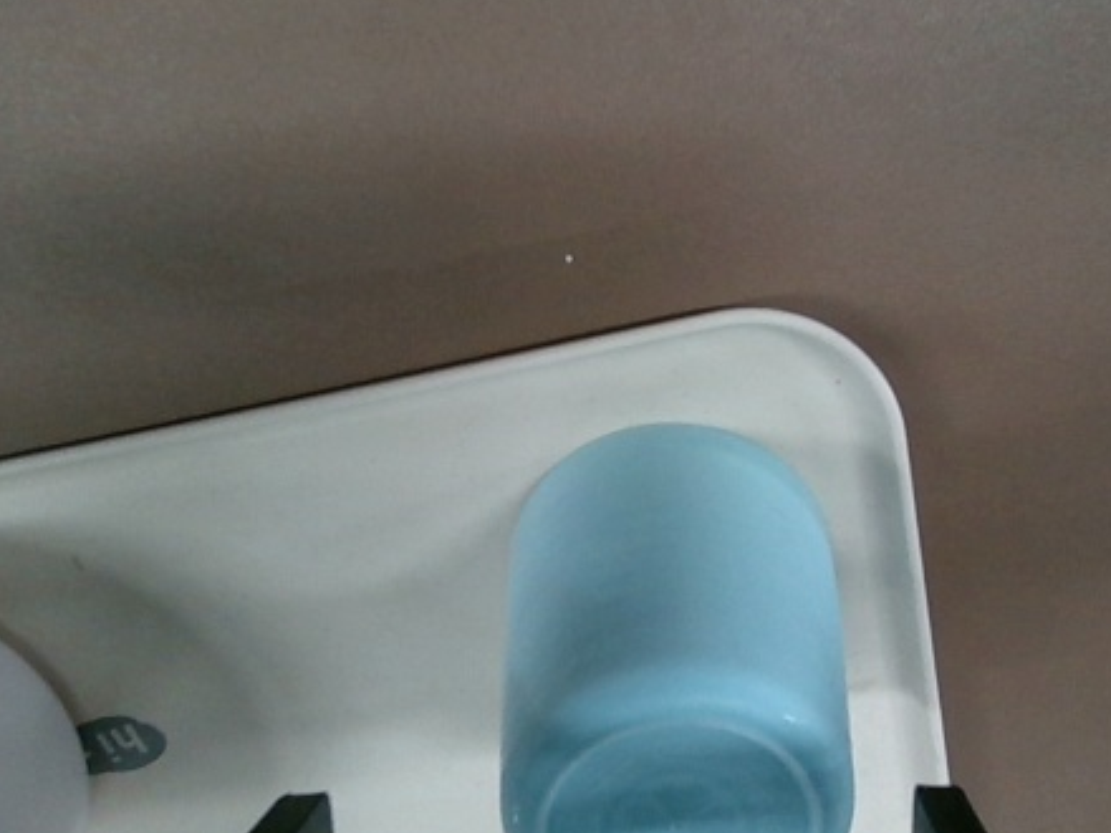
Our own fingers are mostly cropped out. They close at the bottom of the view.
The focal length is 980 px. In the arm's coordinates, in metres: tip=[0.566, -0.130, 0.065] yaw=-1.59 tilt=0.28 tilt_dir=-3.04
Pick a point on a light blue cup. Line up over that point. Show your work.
Light blue cup: pixel (677, 682)
Where the gripper would land: (628, 807)
Gap right in the image ≈ 0.008 m
Gap up in the image ≈ 0.033 m
Image right, in the arm's axes = (cos(yaw), sin(yaw)) = (cos(-1.59), sin(-1.59)) = (-0.019, -1.000)
Image up, in the arm's axes = (-sin(yaw), cos(yaw)) = (1.000, -0.019)
Move = gap right * image right + gap up * image up = 0.008 * (-0.019, -1.000) + 0.033 * (1.000, -0.019) = (0.033, -0.009) m
Goal = tip + move = (0.566, -0.130) + (0.033, -0.009) = (0.599, -0.139) m
Distance to move = sqrt(0.033^2 + (-0.009)^2) = 0.034 m
Lined up already (within 0.02 m)? 0.034 >= 0.02, so no
